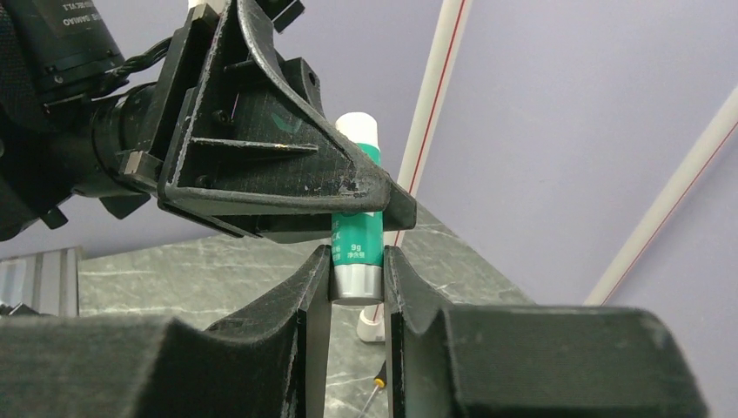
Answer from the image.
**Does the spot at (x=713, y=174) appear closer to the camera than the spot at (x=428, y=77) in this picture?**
no

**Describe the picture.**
A black robot gripper and the camera's own dark jaws both hold a small green and white tube above a grey surface.

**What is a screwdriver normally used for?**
It is used for turning screws to tighten or loosen them.

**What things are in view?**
Robot grippers, a green and white tube, pale poles, a screwdriver

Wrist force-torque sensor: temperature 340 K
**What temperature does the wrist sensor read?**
340 K

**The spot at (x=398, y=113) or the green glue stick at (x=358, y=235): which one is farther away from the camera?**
the spot at (x=398, y=113)

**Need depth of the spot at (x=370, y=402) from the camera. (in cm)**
49.7 cm

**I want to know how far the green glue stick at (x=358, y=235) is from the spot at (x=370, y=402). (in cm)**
44.1 cm

